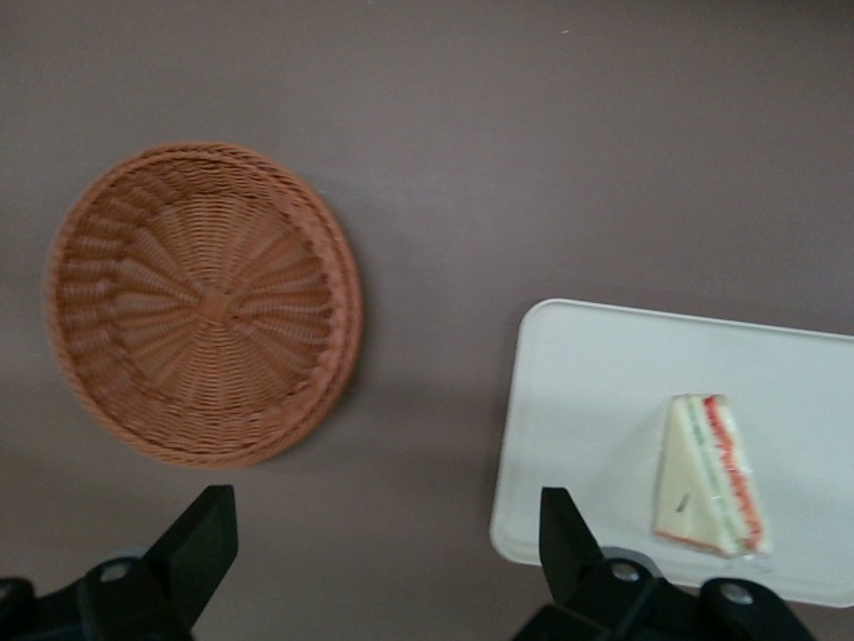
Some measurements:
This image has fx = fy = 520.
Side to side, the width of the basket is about 28.8cm.
